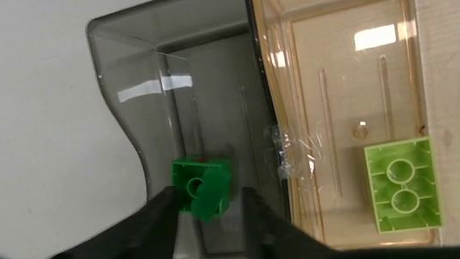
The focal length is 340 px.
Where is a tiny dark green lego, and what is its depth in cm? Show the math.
Location: (203, 179)
Opposite edges: (201, 158), (201, 220)
Size in pixels = 220 − 158 = 62 px
Real size ≈ 3.7 cm
Distance from the camera = focal length × real size / size in pixels = 340 × 3.7 / 62 = 20.3 cm
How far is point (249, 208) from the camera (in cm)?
11.9
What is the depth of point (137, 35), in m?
0.166
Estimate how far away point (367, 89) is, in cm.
19.2
